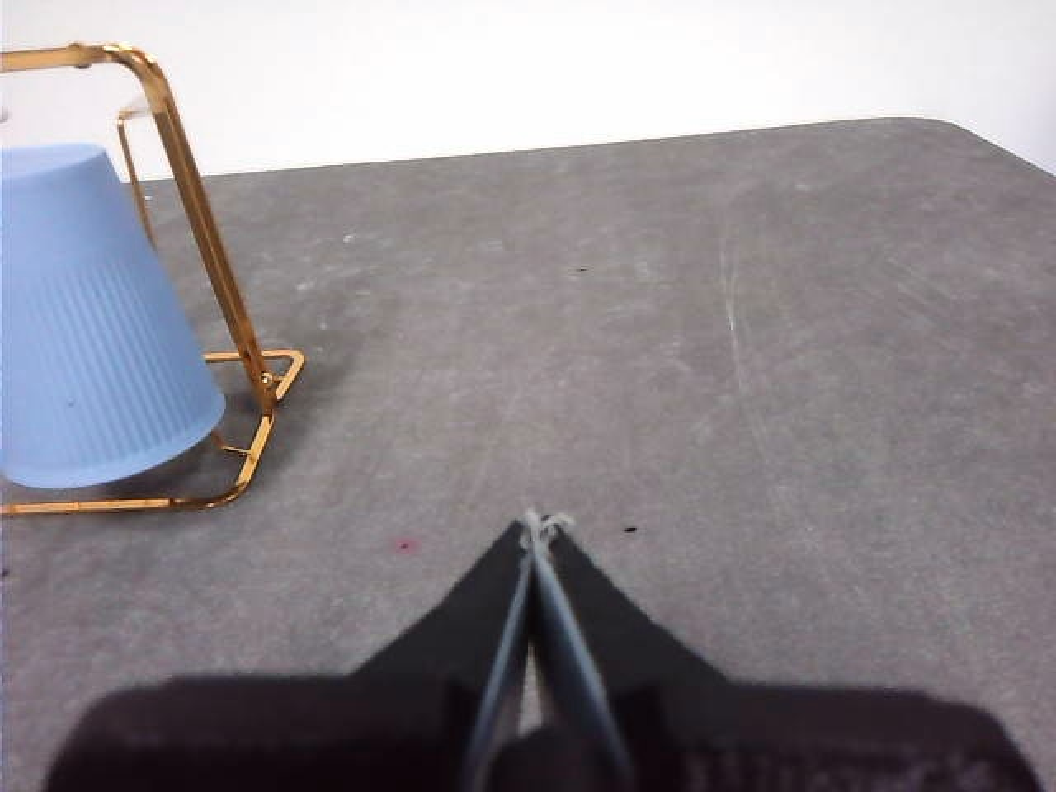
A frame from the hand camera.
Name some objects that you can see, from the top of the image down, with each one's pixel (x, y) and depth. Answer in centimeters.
gold metal rack: [269, 373], 37.8 cm
light blue cup: [104, 377], 26.1 cm

